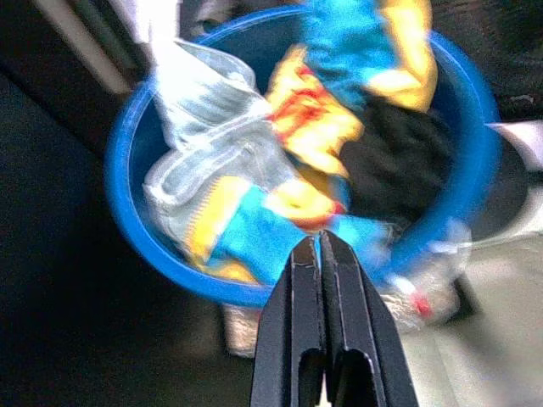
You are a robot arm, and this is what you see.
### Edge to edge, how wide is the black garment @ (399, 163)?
0.089 metres

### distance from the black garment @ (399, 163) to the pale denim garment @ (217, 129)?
0.171 metres

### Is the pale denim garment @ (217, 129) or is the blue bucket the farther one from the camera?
the blue bucket

